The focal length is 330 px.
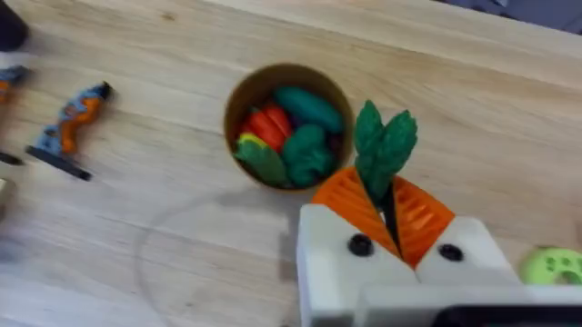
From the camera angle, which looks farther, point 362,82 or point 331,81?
point 362,82

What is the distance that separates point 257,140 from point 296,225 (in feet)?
0.457

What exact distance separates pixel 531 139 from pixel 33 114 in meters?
0.667

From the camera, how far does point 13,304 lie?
39.2 cm

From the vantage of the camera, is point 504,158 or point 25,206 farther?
point 504,158

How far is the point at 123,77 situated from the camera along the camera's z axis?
0.448m

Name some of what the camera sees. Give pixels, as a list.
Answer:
- vegetable (384, 144)

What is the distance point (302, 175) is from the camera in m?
0.358

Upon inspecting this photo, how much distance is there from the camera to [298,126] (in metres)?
0.384

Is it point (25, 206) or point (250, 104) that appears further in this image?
point (25, 206)

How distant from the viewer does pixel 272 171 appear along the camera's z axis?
0.347 m

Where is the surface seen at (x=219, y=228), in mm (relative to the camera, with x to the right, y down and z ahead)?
(-86, 77, 415)

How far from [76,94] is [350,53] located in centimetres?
37.6

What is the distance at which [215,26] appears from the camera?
468 millimetres

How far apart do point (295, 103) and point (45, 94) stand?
13.29 inches

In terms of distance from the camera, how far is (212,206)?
41.9 cm

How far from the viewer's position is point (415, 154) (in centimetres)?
44.1

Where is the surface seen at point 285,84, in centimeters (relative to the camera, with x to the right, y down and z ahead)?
(-0.4, -9.5, 38.4)
